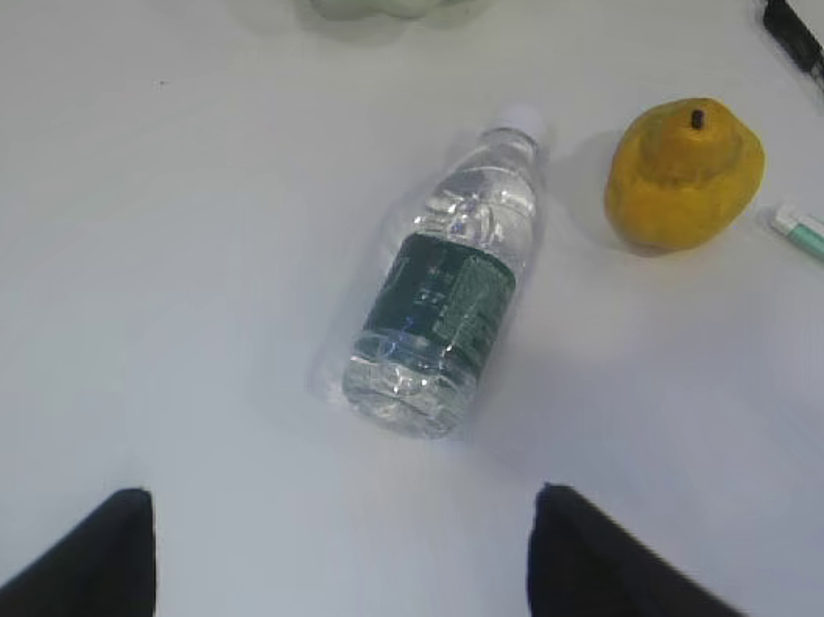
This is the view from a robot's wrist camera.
(1) Any idea how wide the pear is? Roughly is fine. Reply in plain English.
Solution: Edge to edge, the pear spans 8cm.
(2) Guess how far the bottle is from the lens. Roughly is fine. Reply in plain English.
Solution: The distance from the camera to the bottle is 34cm.
